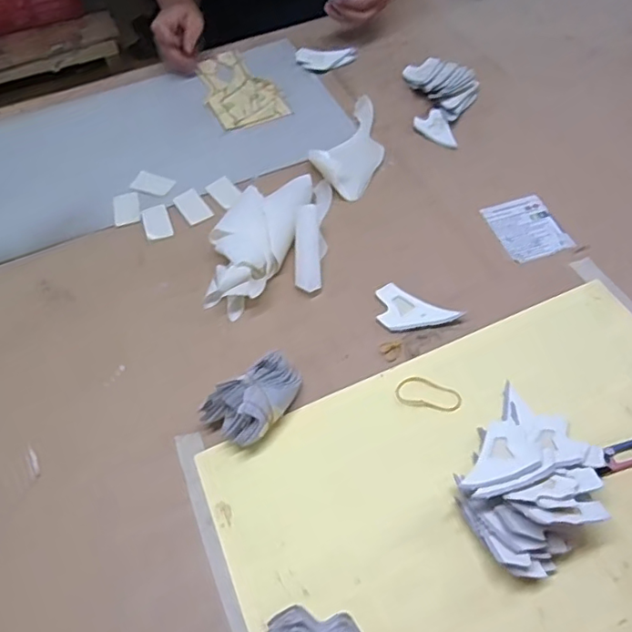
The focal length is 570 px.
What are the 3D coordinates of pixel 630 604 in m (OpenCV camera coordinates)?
(0.230, 0.210, 0.416)

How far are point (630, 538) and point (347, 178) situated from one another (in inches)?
18.20

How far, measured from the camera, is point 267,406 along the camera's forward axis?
0.491 m

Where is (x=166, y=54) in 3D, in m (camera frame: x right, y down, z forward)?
(-0.215, -0.376, 0.809)

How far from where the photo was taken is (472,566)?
1.444ft

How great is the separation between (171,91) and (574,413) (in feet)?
2.219

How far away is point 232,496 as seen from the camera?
19.19 inches

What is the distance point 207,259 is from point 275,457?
24.9 centimetres

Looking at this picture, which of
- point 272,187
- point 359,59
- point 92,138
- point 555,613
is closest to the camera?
point 555,613

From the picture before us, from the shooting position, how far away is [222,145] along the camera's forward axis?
0.751 metres

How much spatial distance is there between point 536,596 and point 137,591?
305 mm

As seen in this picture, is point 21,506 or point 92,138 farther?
point 92,138

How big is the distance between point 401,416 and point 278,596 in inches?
7.07

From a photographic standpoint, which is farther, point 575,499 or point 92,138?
point 92,138

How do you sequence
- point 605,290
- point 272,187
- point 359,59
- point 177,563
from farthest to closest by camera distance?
1. point 359,59
2. point 272,187
3. point 605,290
4. point 177,563

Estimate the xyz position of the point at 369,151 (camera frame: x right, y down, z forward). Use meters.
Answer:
(0.066, -0.205, 0.701)

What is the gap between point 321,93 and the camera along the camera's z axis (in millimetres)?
803

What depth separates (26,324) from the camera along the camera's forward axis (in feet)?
1.996

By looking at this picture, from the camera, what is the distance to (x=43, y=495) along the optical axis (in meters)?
0.498

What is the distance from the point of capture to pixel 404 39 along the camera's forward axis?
2.879ft

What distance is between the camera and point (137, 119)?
30.54 inches

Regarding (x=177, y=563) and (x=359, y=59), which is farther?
(x=359, y=59)

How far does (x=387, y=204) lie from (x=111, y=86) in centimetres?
46.2
